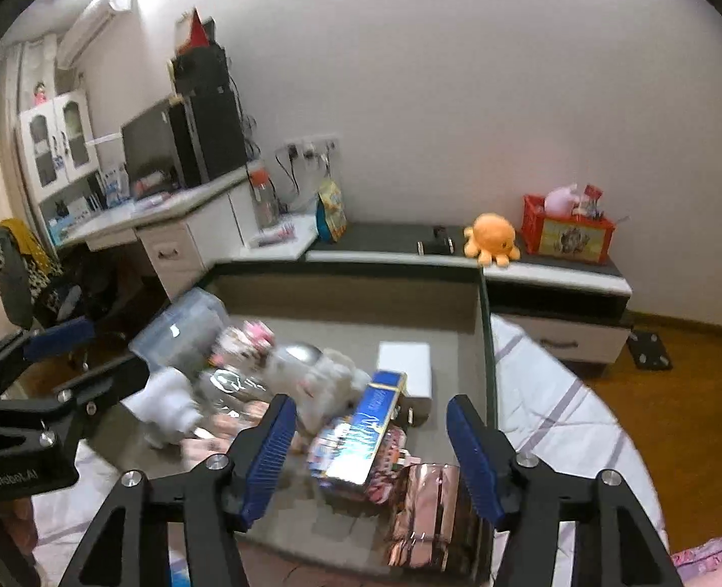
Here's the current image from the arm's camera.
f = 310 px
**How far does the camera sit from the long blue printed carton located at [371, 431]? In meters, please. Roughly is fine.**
0.15 meters

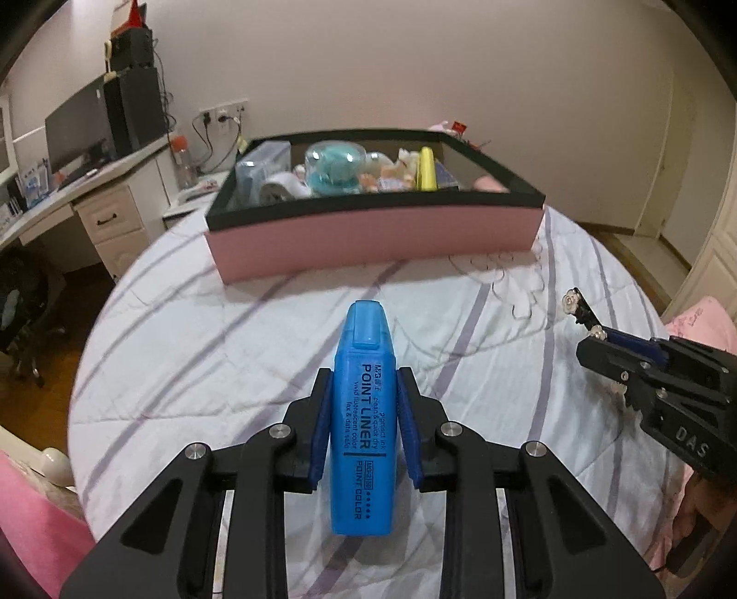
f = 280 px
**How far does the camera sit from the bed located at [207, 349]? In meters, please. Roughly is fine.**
0.15 meters

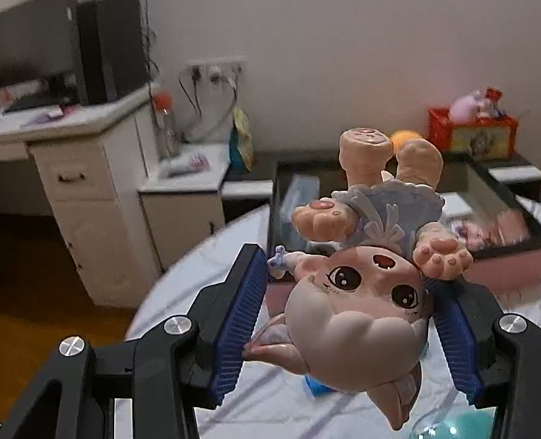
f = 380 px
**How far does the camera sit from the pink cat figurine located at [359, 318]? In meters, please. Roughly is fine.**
0.08 meters

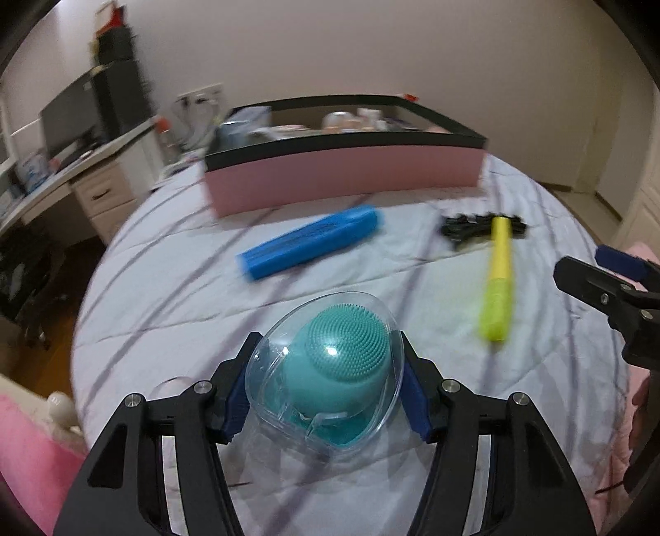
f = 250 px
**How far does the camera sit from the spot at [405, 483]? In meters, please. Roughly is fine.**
0.07 meters

